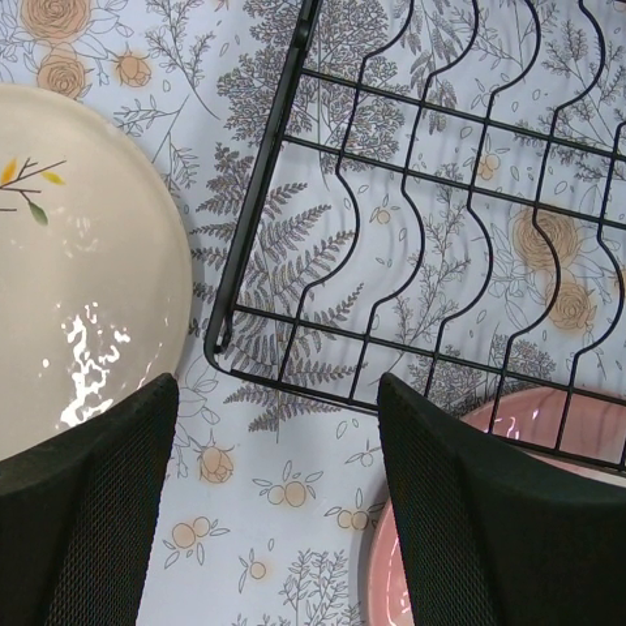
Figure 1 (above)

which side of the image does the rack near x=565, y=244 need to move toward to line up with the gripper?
left
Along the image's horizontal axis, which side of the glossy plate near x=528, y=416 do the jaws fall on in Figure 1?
left
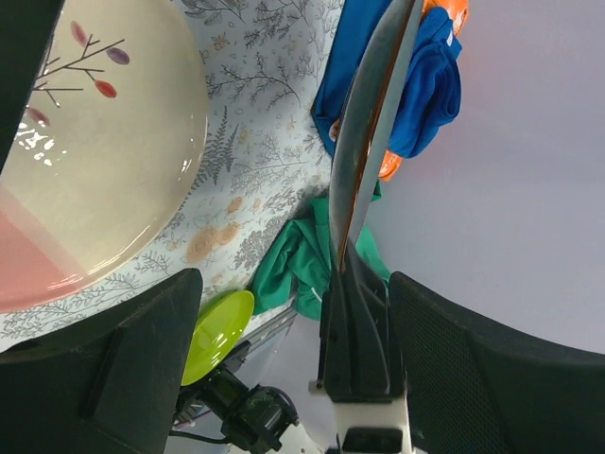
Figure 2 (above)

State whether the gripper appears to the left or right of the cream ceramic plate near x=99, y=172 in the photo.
right
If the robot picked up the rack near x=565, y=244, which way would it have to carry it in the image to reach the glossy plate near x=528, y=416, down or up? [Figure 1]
down
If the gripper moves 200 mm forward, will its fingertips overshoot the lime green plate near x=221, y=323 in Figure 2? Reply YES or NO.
YES
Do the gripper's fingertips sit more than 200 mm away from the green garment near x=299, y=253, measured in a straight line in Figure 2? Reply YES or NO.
YES
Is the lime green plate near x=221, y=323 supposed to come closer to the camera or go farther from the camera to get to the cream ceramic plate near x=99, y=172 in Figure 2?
closer
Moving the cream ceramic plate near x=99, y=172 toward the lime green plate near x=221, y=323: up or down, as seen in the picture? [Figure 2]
down
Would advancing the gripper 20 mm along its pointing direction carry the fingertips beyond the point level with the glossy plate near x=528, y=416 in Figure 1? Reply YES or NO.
NO
